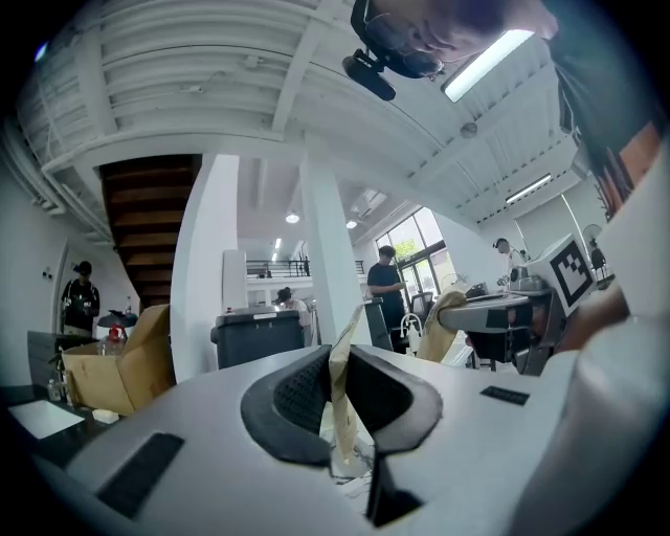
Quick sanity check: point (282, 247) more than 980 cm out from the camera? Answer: No.
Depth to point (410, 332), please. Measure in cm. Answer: It's roughly 111.1 cm from the lens.
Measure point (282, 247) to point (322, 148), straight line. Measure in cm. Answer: The distance is about 486.4 cm.
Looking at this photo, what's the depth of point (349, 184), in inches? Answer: 149.8 in.
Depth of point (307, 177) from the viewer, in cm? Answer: Maybe 109.1 cm.
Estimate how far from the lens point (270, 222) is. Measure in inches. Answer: 201.2 in or so.
